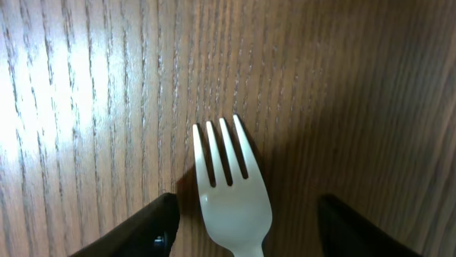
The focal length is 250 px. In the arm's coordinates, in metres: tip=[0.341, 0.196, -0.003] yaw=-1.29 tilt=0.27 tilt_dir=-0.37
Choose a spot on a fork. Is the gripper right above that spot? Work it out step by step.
Fork: at (235, 204)
Going straight down, the gripper lands at: (240, 201)
Error right in the image ≈ -0.002 m
Error up in the image ≈ -0.001 m
Image right, in the arm's axes = (cos(yaw), sin(yaw)) = (cos(-1.29), sin(-1.29)) = (0.277, -0.961)
Image up, in the arm's axes = (-sin(yaw), cos(yaw)) = (0.961, 0.277)
Move = error right × image right + error up × image up = -0.002 × (0.277, -0.961) + (-0.001) × (0.961, 0.277) = (-0.002, 0.002) m
Goal = tip + move = (0.341, 0.196) + (-0.002, 0.002) = (0.339, 0.198) m
Distance to move = √((-0.002)² + 0.002²) = 0.003 m
Lined up (within 0.02 m)? 0.003 < 0.02, so yes
